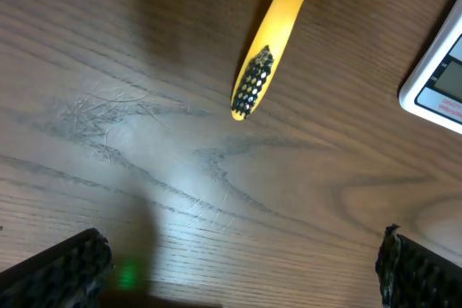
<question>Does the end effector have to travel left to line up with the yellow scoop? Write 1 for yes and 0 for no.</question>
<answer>0</answer>
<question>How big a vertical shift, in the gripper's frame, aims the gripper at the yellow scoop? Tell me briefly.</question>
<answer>2.2in up in the tool frame.</answer>
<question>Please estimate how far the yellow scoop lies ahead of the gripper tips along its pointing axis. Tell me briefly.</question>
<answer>4.3in ahead.</answer>
